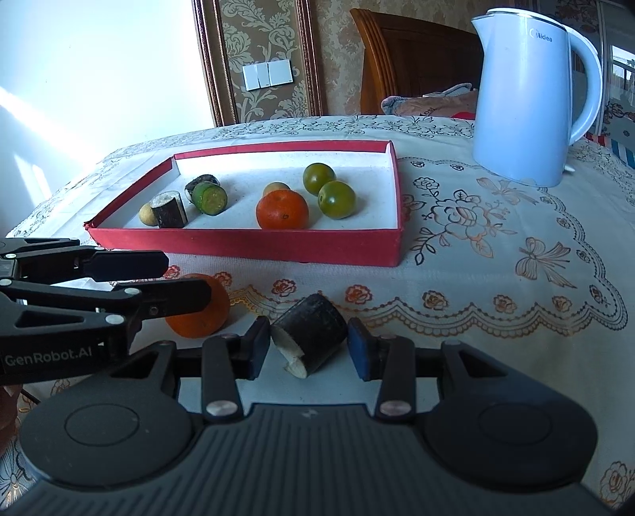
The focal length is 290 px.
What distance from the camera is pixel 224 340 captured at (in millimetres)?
91

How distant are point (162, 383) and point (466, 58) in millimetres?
1899

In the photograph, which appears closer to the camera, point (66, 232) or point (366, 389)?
point (366, 389)

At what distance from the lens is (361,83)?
1126 millimetres

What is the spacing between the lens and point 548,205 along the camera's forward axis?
255 millimetres

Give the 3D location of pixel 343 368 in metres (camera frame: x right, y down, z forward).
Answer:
(0.019, 0.065, 0.154)

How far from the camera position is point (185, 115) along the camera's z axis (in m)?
0.846

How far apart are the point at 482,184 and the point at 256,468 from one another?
1.168ft

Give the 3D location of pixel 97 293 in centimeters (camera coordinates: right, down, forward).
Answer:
(-8.6, 1.7, 9.8)

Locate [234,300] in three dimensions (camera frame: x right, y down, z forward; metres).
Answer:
(-0.053, 0.035, 0.205)

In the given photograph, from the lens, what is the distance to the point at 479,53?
1305 mm

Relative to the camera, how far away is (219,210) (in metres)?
0.301

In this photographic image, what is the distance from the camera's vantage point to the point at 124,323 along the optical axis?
8.8 cm

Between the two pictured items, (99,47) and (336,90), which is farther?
(336,90)

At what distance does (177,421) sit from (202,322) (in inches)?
4.79

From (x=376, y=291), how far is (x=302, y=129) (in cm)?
42.4

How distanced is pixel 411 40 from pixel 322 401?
1447 millimetres

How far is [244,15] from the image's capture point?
2.365 ft

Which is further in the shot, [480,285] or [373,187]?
[373,187]

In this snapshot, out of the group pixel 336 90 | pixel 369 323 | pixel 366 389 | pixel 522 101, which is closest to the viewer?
pixel 366 389

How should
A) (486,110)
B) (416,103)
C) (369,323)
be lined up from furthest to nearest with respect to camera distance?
(416,103) > (486,110) > (369,323)

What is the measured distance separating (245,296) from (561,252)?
0.275 meters

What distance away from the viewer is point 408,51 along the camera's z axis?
103.8 centimetres
